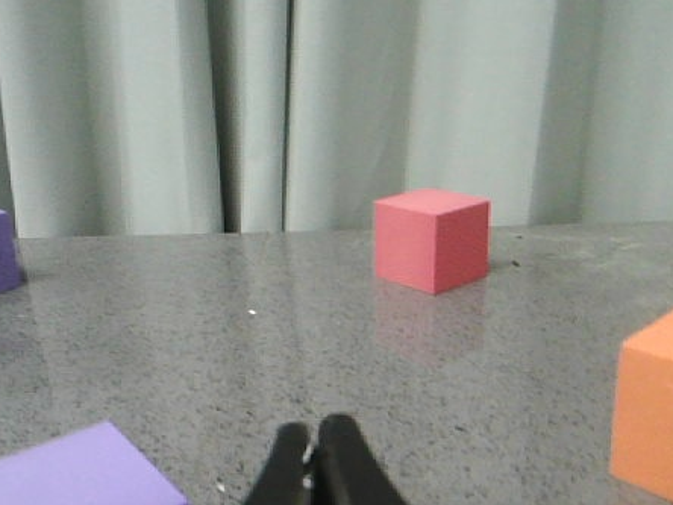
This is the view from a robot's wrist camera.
- Check if point (525, 349) is closer to camera than point (635, 6). True or false?
= True
- Which is the more faraway one, point (561, 434) or point (520, 11)?
= point (520, 11)
- Depth of point (449, 275) from the viewer? In cm, please.
= 53.9
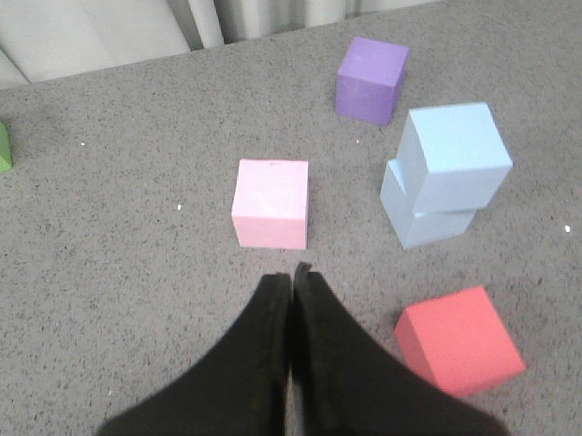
- Check if point (248, 224) is closer to camera than point (479, 364). True or false?
= False
- Which is the more faraway one, point (503, 289) or point (410, 12)?
= point (410, 12)
- Depth of point (348, 219) from the viewer? In cm, please.
= 44.0
